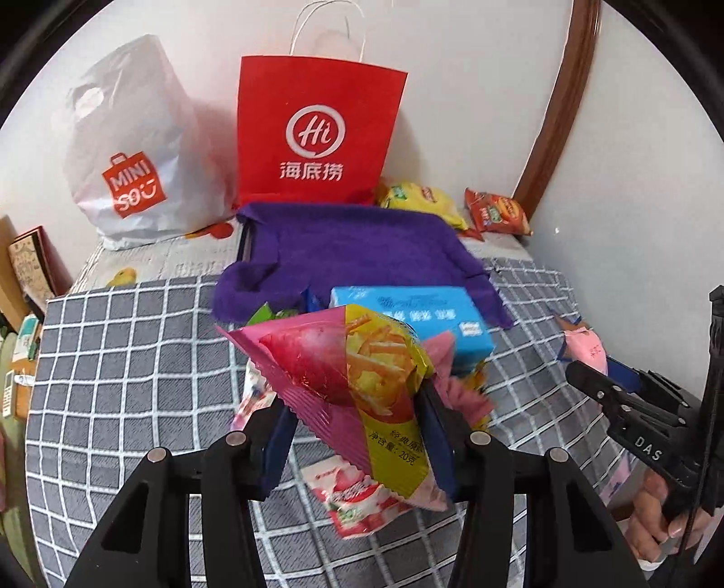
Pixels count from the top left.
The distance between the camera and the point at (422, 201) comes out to 48.9 centimeters.
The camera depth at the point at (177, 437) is 19.0 centimeters.
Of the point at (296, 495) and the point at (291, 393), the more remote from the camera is the point at (296, 495).
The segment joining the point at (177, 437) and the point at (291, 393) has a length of 18.3 centimeters.
